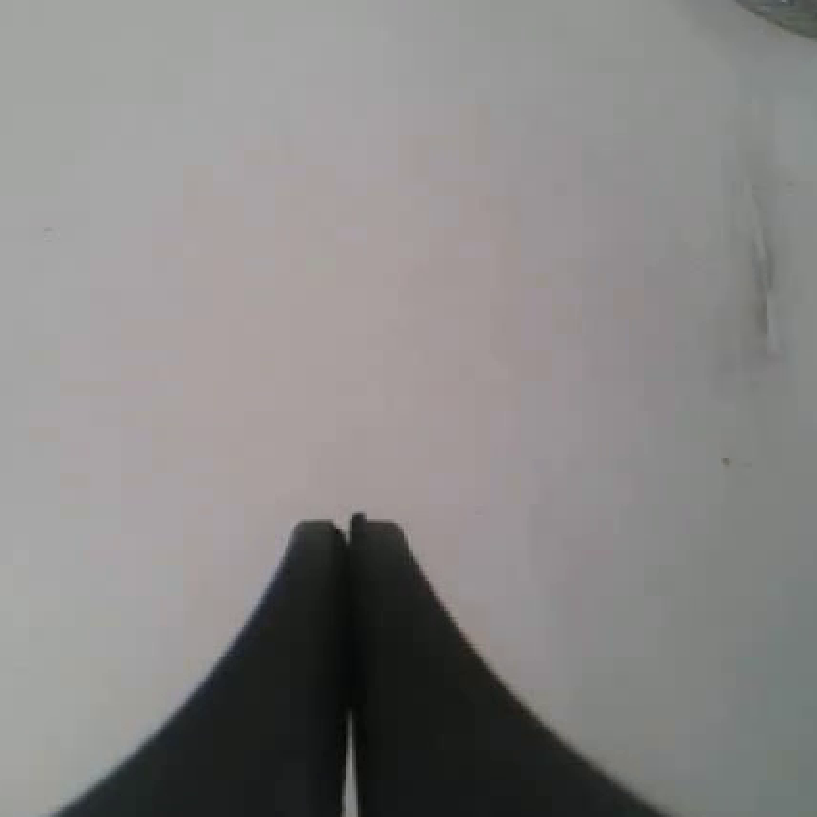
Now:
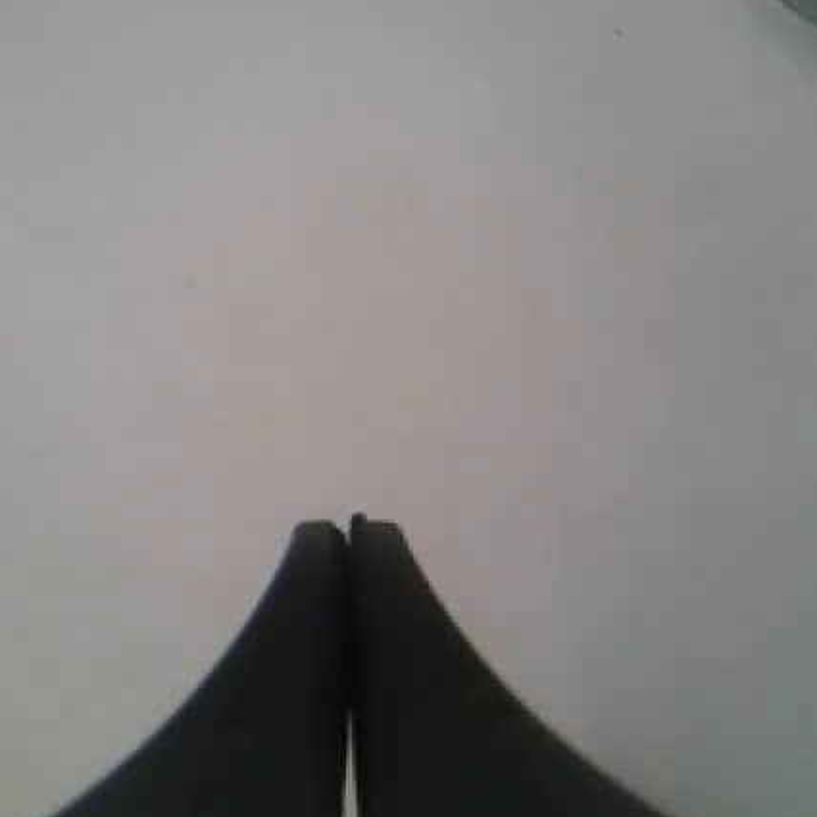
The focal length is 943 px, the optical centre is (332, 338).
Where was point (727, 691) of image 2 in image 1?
[535, 675]
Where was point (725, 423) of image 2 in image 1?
[566, 425]
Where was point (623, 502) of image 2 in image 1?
[471, 500]
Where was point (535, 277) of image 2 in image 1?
[414, 252]
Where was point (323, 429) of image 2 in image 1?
[204, 408]
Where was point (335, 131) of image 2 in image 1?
[219, 41]
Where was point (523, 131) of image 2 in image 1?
[416, 67]
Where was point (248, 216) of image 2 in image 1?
[126, 144]
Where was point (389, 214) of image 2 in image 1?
[274, 159]
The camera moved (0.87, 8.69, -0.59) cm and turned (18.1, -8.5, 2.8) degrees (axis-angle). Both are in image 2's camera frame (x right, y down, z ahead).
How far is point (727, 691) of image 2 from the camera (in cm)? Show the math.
Match in image 1: (535, 675)
Lens distortion: small
Without the rotation = (535, 675) rotated by (-18.1, 8.5, -2.8) degrees = (774, 1082)
Shift in y = 1082 - 691 = 391 px
Pixels from centre = 1082 - 338 = 744 px
Depth = (focal length * move down - pixels from centre * move ahead) / shift = (943 * 8.69 - 744 * (-0.59)) / 391 = (8194.67 - (-438.96)) / 391 = 8633.63 / 391 = 22.1 cm
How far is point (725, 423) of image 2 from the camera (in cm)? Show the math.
Match in image 1: (566, 425)
Lens distortion: small
Without the rotation = (566, 425) rotated by (-18.1, 8.5, -2.8) degrees = (763, 742)
Shift in y = 742 - 423 = 319 px
Pixels from centre = 742 - 338 = 404 px
Depth = (focal length * move down - pixels from centre * move ahead) / shift = (943 * 8.69 - 404 * (-0.59)) / 319 = (8194.67 - (-238.36)) / 319 = 8433.03 / 319 = 26.4 cm
